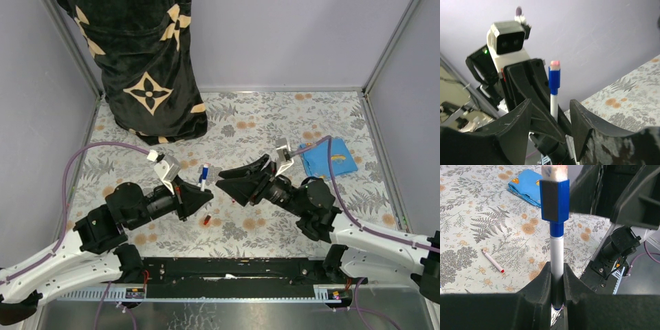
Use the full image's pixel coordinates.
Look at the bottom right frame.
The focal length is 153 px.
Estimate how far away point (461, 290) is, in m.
0.352
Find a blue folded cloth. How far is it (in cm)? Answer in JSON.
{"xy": [526, 186], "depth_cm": 59.8}
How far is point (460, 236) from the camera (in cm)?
41.8
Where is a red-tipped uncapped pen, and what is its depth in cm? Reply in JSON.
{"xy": [493, 261], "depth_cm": 40.9}
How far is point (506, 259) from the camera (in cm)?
43.3
